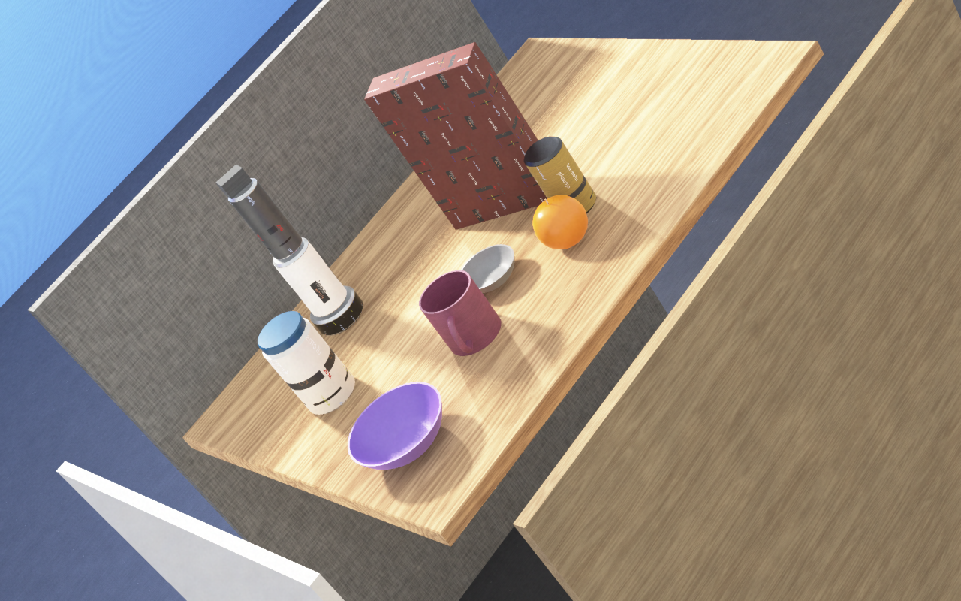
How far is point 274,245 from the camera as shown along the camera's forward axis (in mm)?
2524

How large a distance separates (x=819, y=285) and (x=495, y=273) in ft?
1.78

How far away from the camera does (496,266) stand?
2515 mm

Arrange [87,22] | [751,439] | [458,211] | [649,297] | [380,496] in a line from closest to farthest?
1. [751,439]
2. [380,496]
3. [458,211]
4. [649,297]
5. [87,22]

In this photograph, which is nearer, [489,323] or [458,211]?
[489,323]

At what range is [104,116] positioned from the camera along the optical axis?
549.8cm

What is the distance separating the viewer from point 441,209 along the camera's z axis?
103.74 inches

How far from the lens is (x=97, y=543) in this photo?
404.9 centimetres

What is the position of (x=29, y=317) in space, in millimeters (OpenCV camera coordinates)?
(-1434, 54, 5176)

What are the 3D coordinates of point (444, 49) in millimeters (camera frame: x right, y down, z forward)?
(-67, -468, 3034)

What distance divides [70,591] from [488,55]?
1.77 metres

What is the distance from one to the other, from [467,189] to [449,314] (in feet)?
1.04

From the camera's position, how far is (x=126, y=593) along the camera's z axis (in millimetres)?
3835

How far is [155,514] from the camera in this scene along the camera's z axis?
89.95 inches

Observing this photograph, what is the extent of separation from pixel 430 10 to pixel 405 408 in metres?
0.95

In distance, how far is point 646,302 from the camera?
11.424 ft

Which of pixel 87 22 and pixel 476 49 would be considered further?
pixel 87 22
